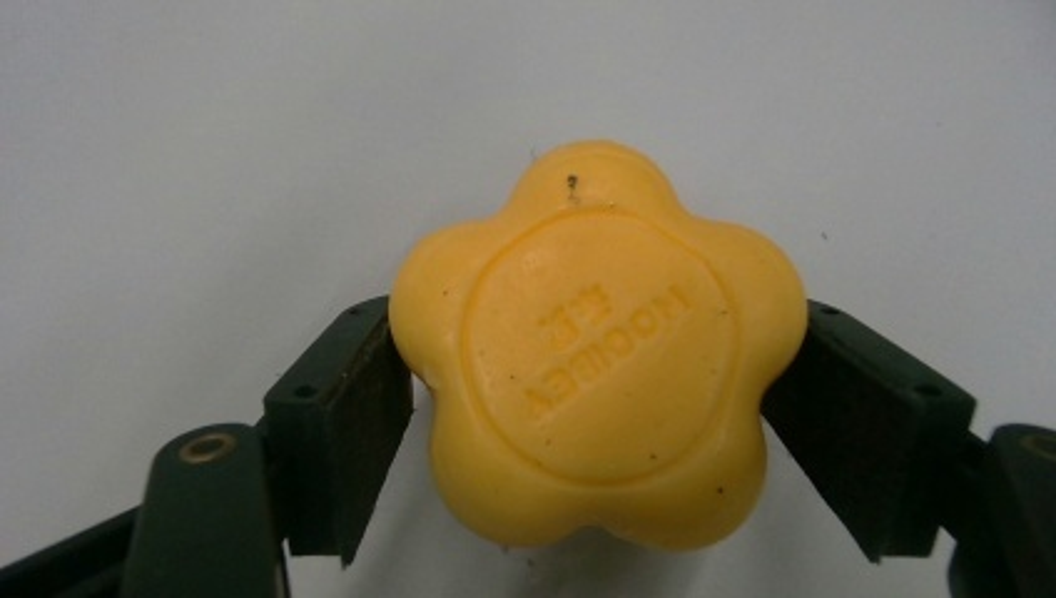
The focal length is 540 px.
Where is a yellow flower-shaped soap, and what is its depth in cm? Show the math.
Location: (598, 312)
Opposite edges: (595, 523), (601, 142)
Size in the image = √((601 - 595)² + (523 - 142)²) = 381 px
Actual size ≈ 5.1 cm
Distance = focal length · actual size / size in the image = 540 · 5.1 / 381 = 7.2 cm
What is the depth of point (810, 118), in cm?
13.6
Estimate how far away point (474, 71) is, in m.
0.145
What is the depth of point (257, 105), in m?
0.145
